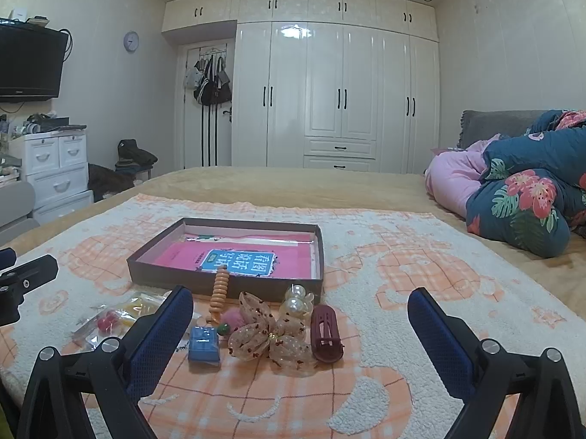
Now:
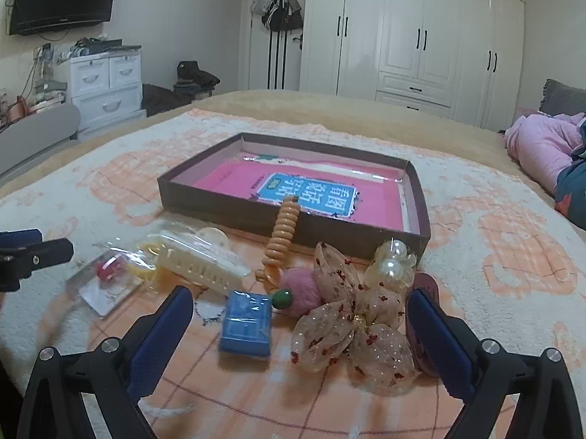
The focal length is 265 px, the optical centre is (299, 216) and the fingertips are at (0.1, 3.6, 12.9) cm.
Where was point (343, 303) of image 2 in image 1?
[258, 324]
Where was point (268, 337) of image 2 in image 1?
[217, 350]
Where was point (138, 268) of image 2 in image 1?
[127, 320]
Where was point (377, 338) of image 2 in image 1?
[283, 342]
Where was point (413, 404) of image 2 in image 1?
[315, 379]
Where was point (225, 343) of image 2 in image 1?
[191, 355]
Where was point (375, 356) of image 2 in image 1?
[283, 352]
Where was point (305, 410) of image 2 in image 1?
[245, 388]
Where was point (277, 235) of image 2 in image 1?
[216, 292]
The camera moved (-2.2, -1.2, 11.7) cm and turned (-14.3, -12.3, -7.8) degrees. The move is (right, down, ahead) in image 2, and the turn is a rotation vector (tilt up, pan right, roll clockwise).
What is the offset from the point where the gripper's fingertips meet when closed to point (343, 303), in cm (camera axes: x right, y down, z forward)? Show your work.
Match in image 1: (258, 324)
Lens distortion: too large to triangulate
Depth: about 15.3 cm
Right of the camera: about 2.7 cm
Down from the camera: about 5.3 cm
From the fingertips = (right, down, depth) - fingertips = (2.7, 5.3, 15.3) - (0.1, 3.6, 12.9) = (2.6, 1.7, 2.4) cm
Would closing now pinch that exact spot? no
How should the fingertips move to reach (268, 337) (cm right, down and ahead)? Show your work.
Match in image 1: (217, 350)
Lens distortion: too large to triangulate
Depth: about 14.1 cm
Right of the camera: about -1.8 cm
Down from the camera: about 7.0 cm
From the fingertips = (right, down, depth) - fingertips = (-1.8, 7.0, 14.1) - (0.1, 3.6, 12.9) = (-1.9, 3.4, 1.2) cm
Would closing now pinch that exact spot? no
